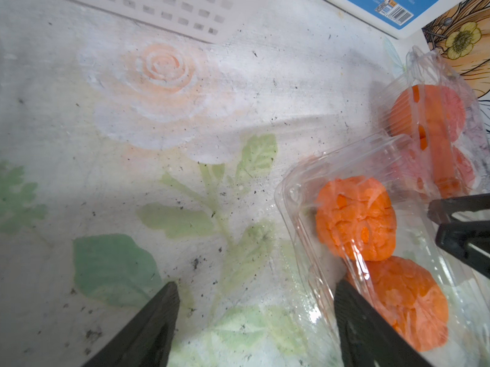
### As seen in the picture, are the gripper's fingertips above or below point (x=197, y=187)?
below

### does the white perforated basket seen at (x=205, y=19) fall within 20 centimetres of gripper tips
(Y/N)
Y

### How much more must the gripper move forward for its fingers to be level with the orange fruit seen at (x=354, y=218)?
roughly 2.3 inches

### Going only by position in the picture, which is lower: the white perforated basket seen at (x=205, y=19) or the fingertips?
the fingertips

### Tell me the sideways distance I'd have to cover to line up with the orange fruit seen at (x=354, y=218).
right 2.7 inches

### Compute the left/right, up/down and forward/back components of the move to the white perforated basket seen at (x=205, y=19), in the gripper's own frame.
left 1.4 inches / up 4.5 inches / forward 4.1 inches

